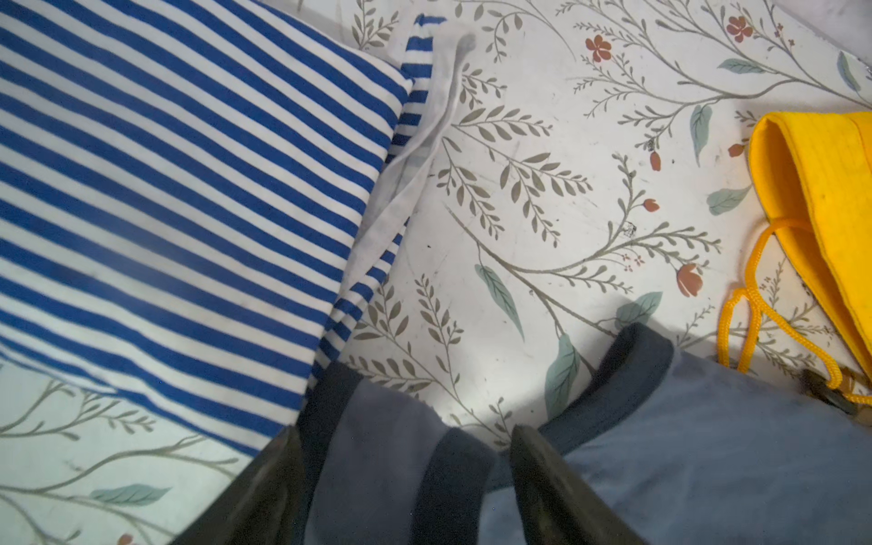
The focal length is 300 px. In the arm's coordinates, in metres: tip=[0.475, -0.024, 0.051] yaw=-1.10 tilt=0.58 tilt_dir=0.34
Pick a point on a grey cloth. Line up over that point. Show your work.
Grey cloth: pixel (731, 460)
Going straight down, the gripper lands at: (402, 405)
Error right in the image: about 0.160 m
Error up in the image: about -0.030 m
Image right, in the arm's axes = (cos(yaw), sin(yaw)) = (cos(-1.10), sin(-1.10)) = (0.454, -0.891)
Image up, in the arm's axes = (-sin(yaw), cos(yaw)) = (0.891, 0.454)
Move = error right * image right + error up * image up = 0.160 * (0.454, -0.891) + (-0.030) * (0.891, 0.454) = (0.046, -0.156) m
Goal = tip + move = (0.475, -0.024) + (0.046, -0.156) = (0.521, -0.180) m
Distance to move = sqrt(0.046^2 + (-0.156)^2) = 0.163 m
Lined up to begin with (within 0.02 m)? 0.163 >= 0.02, so no
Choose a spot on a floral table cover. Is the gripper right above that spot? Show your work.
Floral table cover: pixel (586, 224)
Going straight down, the gripper lands at: (402, 405)
Error right in the image: about 0.094 m
Error up in the image: about 0.078 m
Image right, in the arm's axes = (cos(yaw), sin(yaw)) = (cos(-1.10), sin(-1.10)) = (0.454, -0.891)
Image up, in the arm's axes = (-sin(yaw), cos(yaw)) = (0.891, 0.454)
Move = error right * image right + error up * image up = 0.094 * (0.454, -0.891) + 0.078 * (0.891, 0.454) = (0.112, -0.048) m
Goal = tip + move = (0.475, -0.024) + (0.112, -0.048) = (0.587, -0.072) m
Distance to move = sqrt(0.112^2 + (-0.048)^2) = 0.122 m
Lined up (within 0.02 m)? 0.122 >= 0.02, so no
